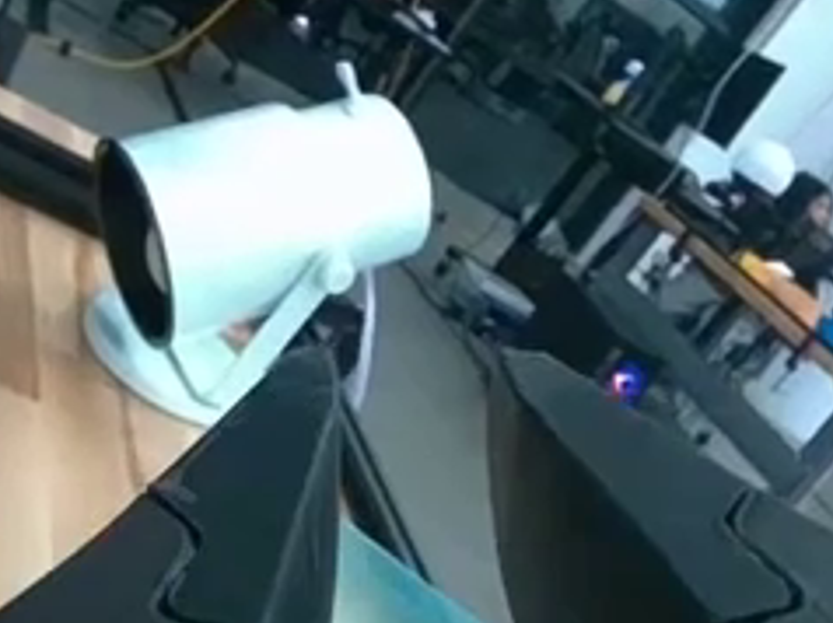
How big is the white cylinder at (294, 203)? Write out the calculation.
Physical size ~ 17.0 cm
Edges: (111, 248), (428, 172)
Apparent size = sqrt((428 - 111)**2 + (248 - 172)**2) = 326 px
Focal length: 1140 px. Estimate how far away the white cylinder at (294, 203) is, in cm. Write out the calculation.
Depth = focal length * physical size / apparent size = 1140 * 17.0 / 326 = 59.4 cm
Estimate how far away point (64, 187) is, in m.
0.70
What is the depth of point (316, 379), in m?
0.10
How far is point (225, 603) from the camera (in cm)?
6.1
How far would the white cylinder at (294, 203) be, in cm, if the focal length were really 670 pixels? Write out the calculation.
Depth = focal length * physical size / apparent size = 670 * 17.0 / 326 = 34.9 cm
